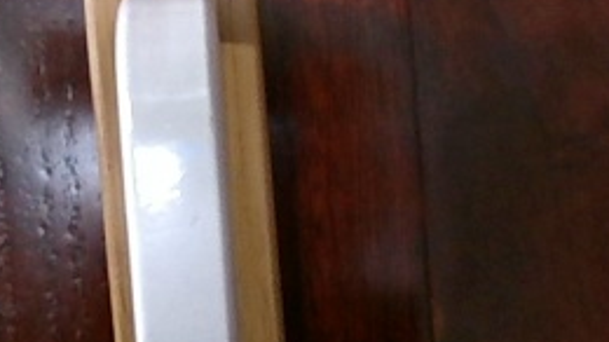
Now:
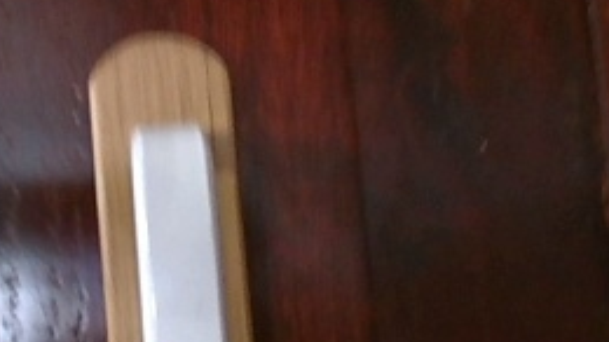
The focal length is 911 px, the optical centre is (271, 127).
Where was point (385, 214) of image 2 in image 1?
[539, 82]
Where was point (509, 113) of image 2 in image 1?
out of view
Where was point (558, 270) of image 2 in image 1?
out of view
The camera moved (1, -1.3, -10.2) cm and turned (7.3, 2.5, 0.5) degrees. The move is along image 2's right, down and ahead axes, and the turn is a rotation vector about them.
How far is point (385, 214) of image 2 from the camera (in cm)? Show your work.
Same point in image 1: (539, 82)
Lens distortion: small
With the camera's turn undone = (539, 82) rotated by (-7.3, -2.5, -0.5) degrees = (497, 196)
Parallax in x = 497 - 385 = 112 px
Pixels from centre = 497 - 271 = 226 px
Depth = (focal length * move right - pixels from centre * move ahead) / parallax = (911 * 1 - 226 * (-10.2)) / 112 = (911 - (-2305.2)) / 112 = 3216.2 / 112 = 28.7 cm
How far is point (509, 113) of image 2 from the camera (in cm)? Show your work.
Same point in image 1: out of view, so can't triangulate
Depth: about 28.8 cm
